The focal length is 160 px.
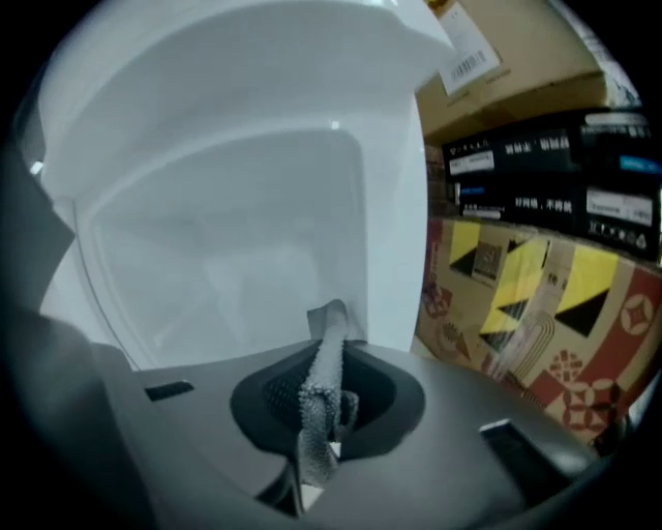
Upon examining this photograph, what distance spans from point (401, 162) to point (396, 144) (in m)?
0.013

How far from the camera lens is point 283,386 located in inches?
2.41

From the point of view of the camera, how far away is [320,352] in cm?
9.3

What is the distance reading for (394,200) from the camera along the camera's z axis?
106mm

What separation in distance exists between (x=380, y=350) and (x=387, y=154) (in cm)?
12.7

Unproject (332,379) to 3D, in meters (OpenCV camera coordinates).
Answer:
(0.000, 0.061, 0.072)

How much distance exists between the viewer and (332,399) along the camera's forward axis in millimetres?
66

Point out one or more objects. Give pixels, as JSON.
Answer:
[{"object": "grey cloth", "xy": [318, 408]}]

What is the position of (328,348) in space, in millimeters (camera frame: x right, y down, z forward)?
(-3, 55, 96)

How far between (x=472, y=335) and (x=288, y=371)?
30.0cm

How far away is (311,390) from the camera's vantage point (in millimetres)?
66

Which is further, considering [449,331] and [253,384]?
[449,331]

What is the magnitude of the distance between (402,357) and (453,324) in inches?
10.13

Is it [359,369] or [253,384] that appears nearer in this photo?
[253,384]

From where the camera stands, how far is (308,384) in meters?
0.070

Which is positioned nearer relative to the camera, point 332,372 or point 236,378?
point 236,378

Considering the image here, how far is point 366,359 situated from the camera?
0.244 feet

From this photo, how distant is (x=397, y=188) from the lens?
104 mm
